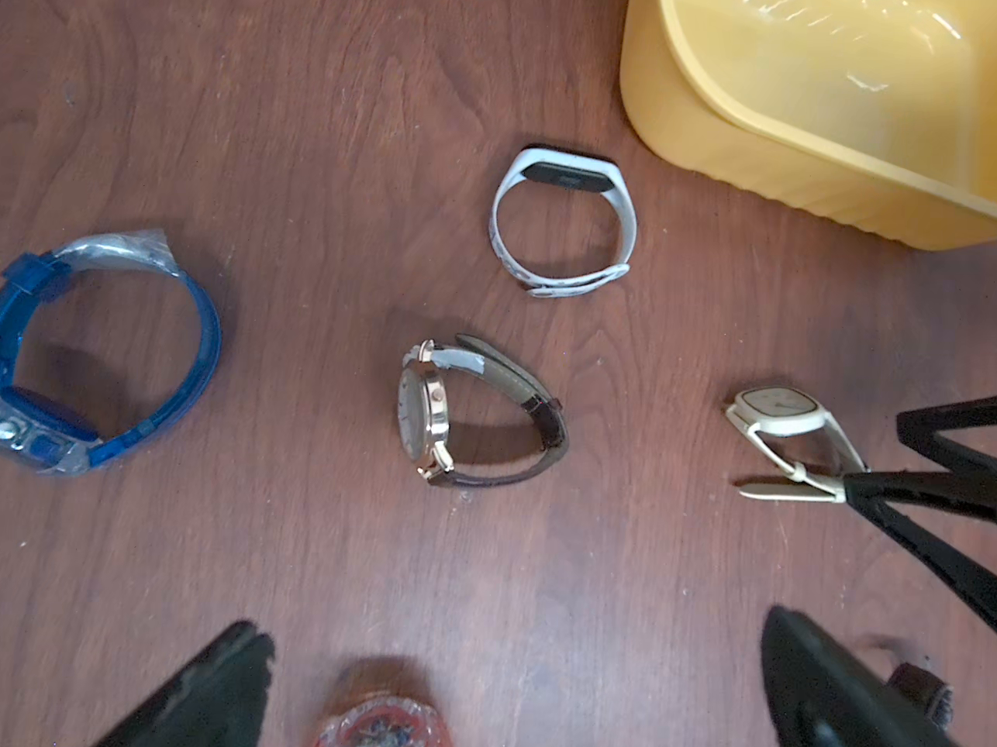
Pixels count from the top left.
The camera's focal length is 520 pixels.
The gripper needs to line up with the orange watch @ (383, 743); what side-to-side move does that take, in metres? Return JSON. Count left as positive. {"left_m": 0.049}
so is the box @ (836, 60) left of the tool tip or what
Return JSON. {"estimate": false}
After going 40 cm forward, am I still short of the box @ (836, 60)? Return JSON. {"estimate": false}
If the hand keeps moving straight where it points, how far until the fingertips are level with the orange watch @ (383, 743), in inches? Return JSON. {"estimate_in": 1.5}
